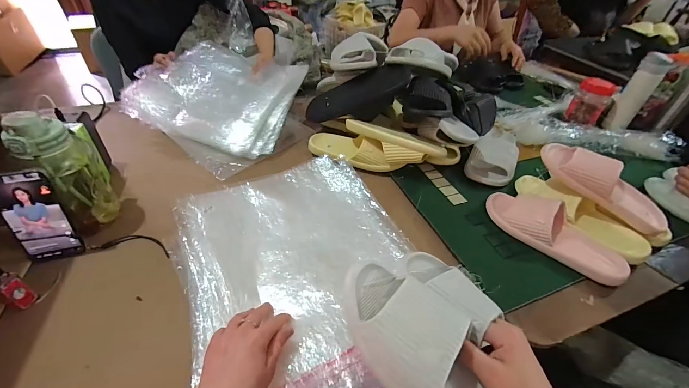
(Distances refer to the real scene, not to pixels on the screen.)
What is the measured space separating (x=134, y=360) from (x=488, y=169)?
0.790 metres

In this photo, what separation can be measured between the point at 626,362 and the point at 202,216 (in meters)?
0.840

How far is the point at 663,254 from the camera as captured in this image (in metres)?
0.629

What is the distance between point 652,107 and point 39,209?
1573mm

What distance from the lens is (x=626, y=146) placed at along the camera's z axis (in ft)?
2.920

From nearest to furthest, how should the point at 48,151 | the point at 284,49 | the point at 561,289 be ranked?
the point at 48,151
the point at 561,289
the point at 284,49

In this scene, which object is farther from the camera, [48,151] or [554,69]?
[554,69]

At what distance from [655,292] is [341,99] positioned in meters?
0.732

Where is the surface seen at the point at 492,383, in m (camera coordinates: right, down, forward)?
(0.150, 0.192, 0.317)

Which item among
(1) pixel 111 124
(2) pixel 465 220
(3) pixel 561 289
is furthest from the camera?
(1) pixel 111 124

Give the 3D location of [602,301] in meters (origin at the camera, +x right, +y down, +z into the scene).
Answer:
(0.433, 0.181, 0.527)

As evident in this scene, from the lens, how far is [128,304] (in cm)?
47.4

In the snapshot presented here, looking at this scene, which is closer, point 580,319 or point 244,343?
point 244,343

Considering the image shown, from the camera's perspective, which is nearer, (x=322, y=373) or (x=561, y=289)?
(x=322, y=373)

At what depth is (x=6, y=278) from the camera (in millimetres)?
430

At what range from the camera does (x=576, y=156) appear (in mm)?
645

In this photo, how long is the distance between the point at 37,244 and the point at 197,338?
32.0 cm

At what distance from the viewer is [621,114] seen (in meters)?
0.941

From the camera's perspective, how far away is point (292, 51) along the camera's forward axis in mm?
1051

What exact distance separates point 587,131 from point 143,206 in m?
1.152

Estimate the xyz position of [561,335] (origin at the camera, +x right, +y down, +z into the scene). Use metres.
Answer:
(0.331, 0.216, 0.477)

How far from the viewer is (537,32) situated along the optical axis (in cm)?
186.5

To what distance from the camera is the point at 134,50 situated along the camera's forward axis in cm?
105.4
